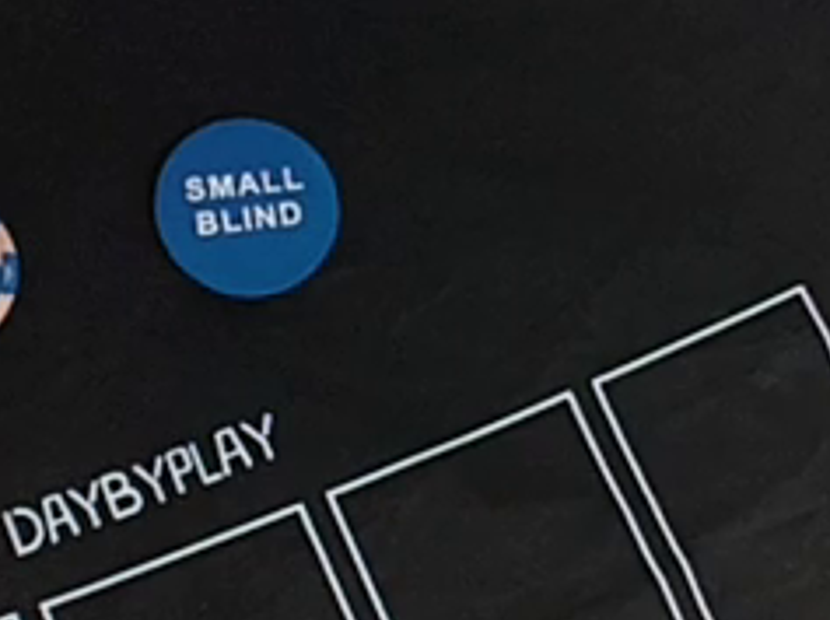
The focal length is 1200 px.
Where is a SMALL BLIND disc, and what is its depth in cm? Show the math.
Location: (246, 204)
Edges: (155, 210), (341, 210)
Span in pixels = 341 - 155 = 186 px
Physical span ~ 4.9 cm
Distance = focal length * physical span / span in pixels = 1200 * 4.9 / 186 = 31.6 cm
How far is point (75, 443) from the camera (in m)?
0.27
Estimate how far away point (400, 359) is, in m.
0.30
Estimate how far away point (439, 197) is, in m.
0.32
